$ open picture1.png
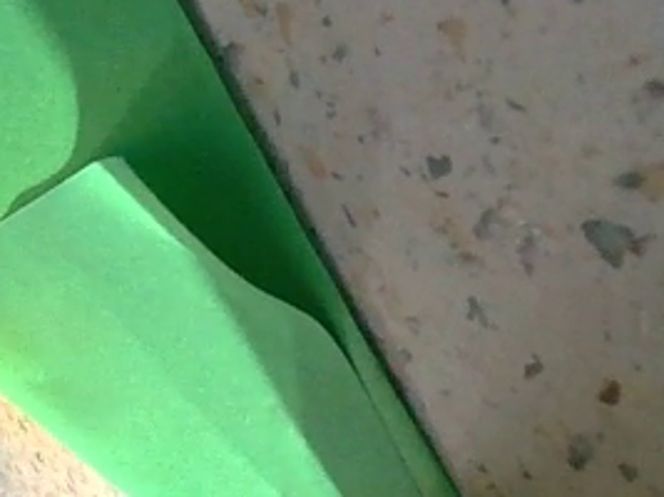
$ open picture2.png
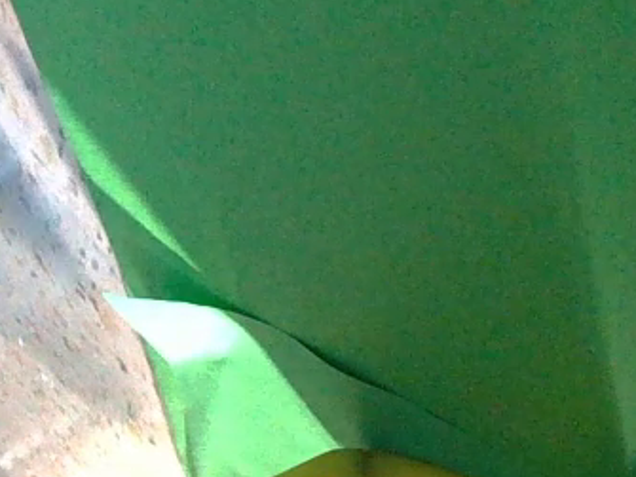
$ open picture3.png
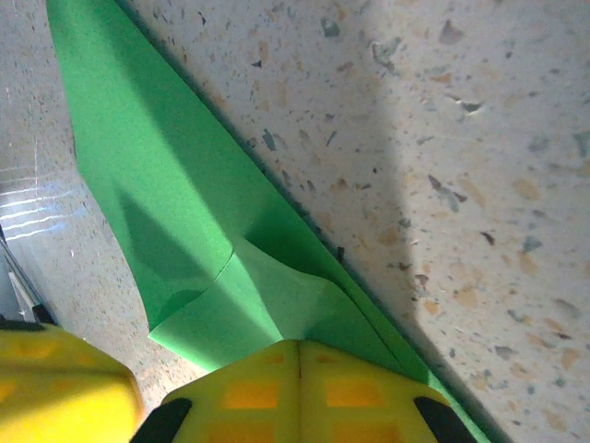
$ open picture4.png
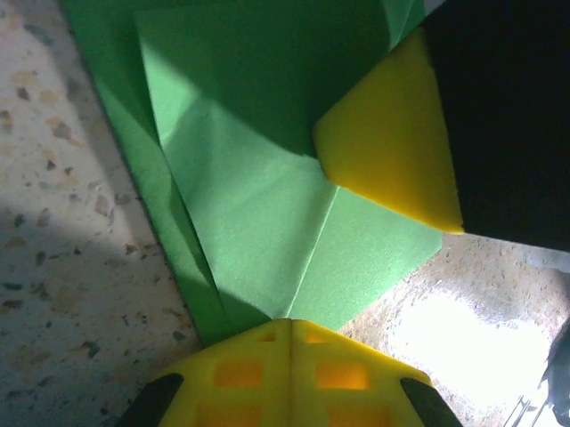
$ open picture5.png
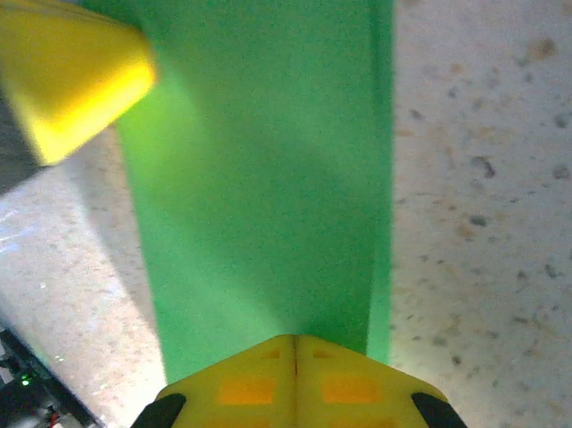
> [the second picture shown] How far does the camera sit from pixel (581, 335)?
5.8cm or so.
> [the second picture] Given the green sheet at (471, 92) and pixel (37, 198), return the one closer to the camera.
Pretty sure it's the green sheet at (471, 92).
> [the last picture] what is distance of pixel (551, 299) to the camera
I'd estimate 6.6cm.
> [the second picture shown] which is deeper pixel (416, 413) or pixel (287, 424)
Pixel (287, 424) is further.
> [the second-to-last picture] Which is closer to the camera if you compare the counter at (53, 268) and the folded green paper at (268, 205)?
The counter is closer.
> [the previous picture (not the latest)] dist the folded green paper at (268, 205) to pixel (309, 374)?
About 3.8cm, straight-line.
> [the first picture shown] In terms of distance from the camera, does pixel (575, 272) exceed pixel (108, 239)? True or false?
false
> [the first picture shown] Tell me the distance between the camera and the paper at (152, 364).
Around 11.1cm.
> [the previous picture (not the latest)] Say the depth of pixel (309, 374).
6.5cm.
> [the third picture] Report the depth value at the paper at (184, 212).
Depth: 11.9cm.
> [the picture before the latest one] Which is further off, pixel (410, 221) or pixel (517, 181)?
Pixel (410, 221) is the farther one.
